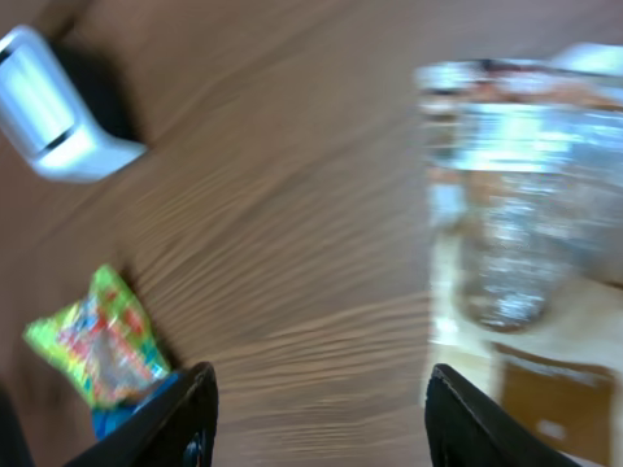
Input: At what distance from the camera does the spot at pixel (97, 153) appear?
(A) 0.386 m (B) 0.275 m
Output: A
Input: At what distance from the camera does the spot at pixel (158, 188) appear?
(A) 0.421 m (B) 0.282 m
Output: A
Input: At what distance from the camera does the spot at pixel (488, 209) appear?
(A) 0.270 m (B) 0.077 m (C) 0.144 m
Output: A
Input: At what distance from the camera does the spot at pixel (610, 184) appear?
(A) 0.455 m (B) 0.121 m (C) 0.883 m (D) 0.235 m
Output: D
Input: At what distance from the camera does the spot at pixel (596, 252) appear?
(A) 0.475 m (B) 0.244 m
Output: B
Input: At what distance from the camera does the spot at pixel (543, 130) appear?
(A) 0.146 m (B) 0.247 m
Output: B
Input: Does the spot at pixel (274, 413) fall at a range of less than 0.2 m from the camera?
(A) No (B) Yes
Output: A
